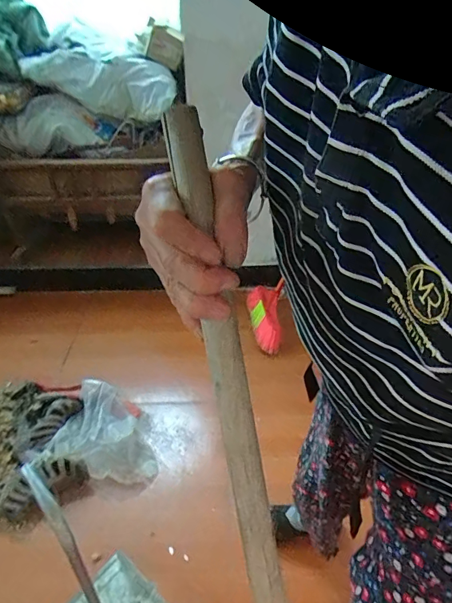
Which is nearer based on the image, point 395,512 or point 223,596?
point 395,512

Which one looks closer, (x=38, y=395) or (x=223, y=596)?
(x=223, y=596)

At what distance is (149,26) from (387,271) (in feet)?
6.483

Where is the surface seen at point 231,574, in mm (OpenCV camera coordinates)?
(13, 637, 1001)

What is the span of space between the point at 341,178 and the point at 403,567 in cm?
43.5

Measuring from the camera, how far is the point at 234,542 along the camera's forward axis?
3.496ft

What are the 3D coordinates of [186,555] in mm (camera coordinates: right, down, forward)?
(-97, 617, 1045)

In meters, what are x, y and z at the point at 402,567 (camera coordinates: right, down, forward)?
(0.187, 0.282, 0.455)

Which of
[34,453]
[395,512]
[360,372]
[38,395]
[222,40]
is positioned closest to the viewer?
[360,372]

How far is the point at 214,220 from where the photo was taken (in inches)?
10.88

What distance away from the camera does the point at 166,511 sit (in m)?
1.141

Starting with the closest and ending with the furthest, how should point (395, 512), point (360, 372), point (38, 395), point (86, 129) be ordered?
point (360, 372)
point (395, 512)
point (38, 395)
point (86, 129)

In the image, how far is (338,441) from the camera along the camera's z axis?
540mm

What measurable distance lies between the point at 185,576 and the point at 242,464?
35.31 inches

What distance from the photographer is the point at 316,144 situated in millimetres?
257

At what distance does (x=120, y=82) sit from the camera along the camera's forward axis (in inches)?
63.95

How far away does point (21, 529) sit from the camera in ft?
3.607

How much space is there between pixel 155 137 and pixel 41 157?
0.457 m

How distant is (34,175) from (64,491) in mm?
1237

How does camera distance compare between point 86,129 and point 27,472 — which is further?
point 86,129

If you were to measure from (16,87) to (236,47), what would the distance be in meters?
0.866

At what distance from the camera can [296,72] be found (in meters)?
0.272

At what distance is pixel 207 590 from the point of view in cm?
97.7
